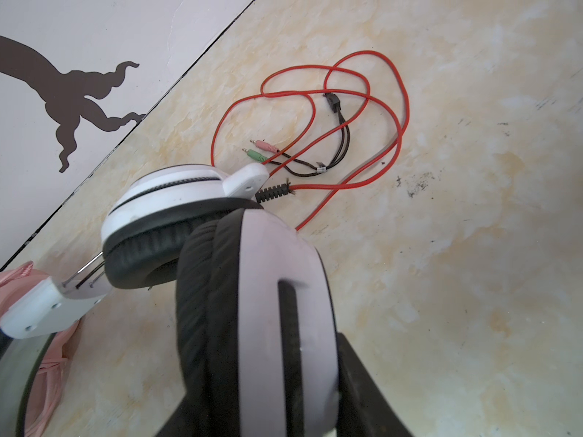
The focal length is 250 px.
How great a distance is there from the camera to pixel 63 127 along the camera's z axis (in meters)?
0.424

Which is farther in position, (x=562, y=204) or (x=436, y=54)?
(x=436, y=54)

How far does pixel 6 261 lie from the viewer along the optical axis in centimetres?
52.5

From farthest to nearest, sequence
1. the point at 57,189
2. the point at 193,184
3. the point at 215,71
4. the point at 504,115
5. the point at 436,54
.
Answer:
1. the point at 57,189
2. the point at 215,71
3. the point at 436,54
4. the point at 504,115
5. the point at 193,184

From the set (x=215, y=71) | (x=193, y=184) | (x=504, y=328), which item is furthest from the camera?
(x=215, y=71)

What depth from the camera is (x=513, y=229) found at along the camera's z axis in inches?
7.32

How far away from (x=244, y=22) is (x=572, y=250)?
0.480 m

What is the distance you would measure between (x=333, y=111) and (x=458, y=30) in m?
0.139

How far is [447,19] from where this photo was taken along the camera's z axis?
0.251m

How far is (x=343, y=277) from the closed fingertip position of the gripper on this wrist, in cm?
13.6

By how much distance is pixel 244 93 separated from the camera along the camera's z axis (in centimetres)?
34.6

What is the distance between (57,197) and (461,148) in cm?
69.6

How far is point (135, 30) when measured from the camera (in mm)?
388

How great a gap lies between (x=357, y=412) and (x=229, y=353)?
0.114ft

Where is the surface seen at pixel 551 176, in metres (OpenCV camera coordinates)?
(0.189, -0.029, 0.185)

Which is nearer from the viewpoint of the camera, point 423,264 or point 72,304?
point 72,304

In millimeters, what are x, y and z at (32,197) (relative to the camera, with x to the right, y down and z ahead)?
(-524, -39, 472)

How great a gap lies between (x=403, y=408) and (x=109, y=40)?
588mm

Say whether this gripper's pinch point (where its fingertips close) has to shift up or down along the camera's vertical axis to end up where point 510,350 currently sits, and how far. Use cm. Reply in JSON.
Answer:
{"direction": "down", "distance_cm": 3.4}

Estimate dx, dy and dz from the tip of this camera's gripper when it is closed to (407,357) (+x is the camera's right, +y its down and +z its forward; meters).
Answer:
(0.091, 0.050, 0.094)

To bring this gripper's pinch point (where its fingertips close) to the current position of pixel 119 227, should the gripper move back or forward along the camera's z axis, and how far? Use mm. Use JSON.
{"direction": "forward", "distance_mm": 31}

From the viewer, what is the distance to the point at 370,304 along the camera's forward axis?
0.687 ft

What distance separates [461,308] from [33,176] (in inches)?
27.07

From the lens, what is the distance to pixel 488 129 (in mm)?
210

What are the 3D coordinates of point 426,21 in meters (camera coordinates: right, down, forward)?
(0.145, -0.199, 0.260)

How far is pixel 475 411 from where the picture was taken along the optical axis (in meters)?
0.169

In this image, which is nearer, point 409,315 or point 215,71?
point 409,315
